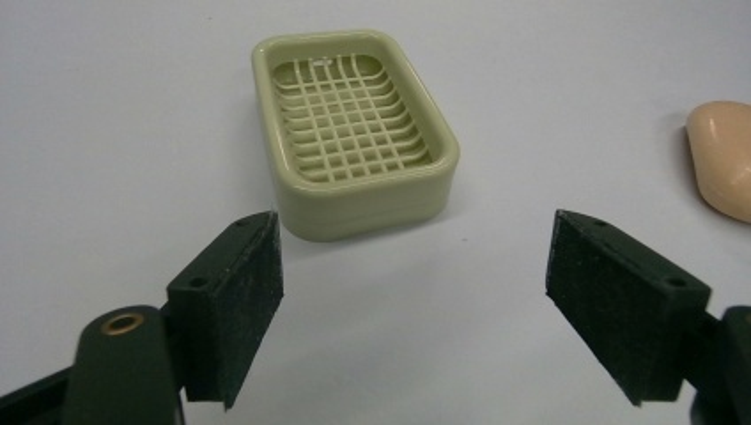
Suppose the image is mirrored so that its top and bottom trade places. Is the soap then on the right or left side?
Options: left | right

right

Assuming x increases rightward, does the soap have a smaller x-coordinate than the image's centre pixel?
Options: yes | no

no

